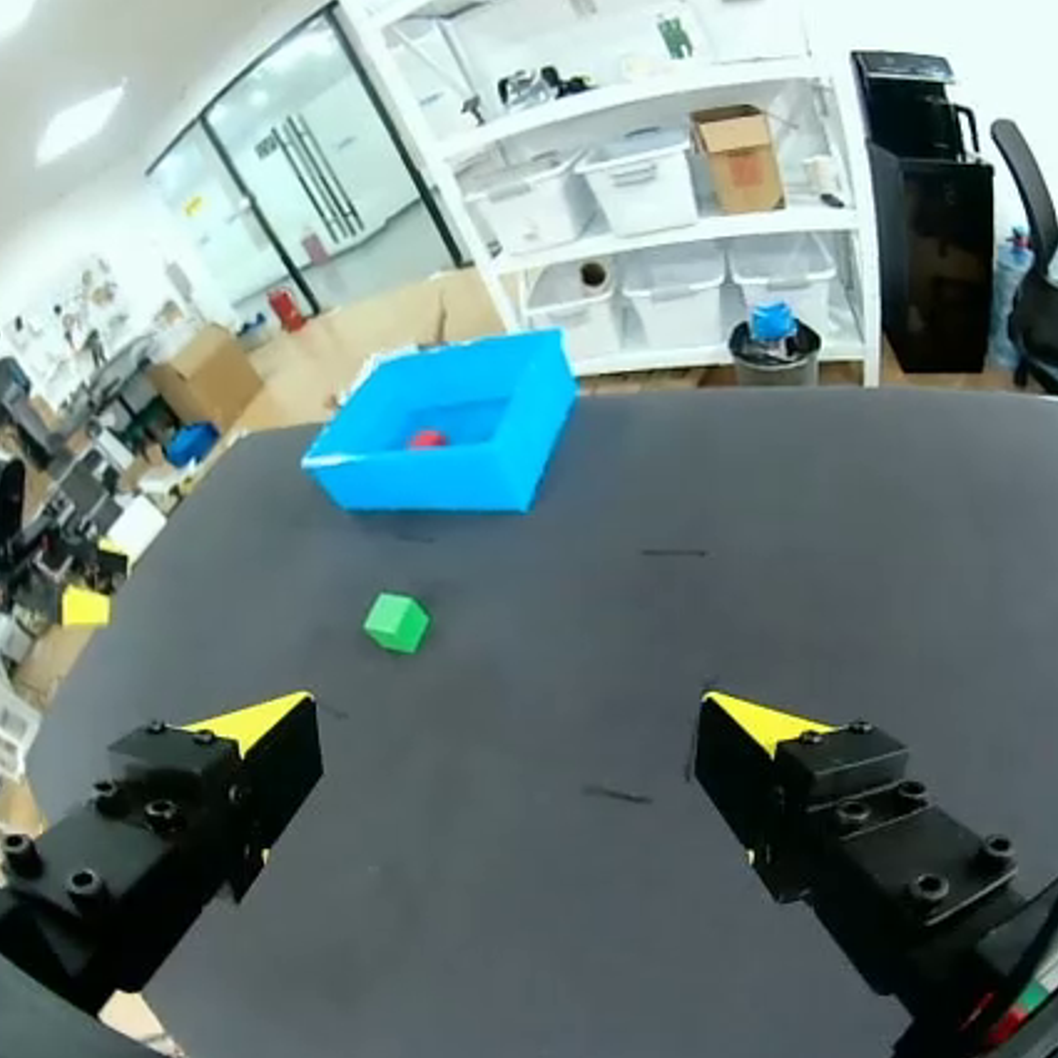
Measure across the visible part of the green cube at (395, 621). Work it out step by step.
Physical size ≈ 4.5 cm
Endpoints: (369, 609), (425, 636)
Size in the image = √((425 - 369)² + (636 - 609)²) = 62 px
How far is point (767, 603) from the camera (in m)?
0.289
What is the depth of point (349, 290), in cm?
376.9
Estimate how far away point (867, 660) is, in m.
0.239
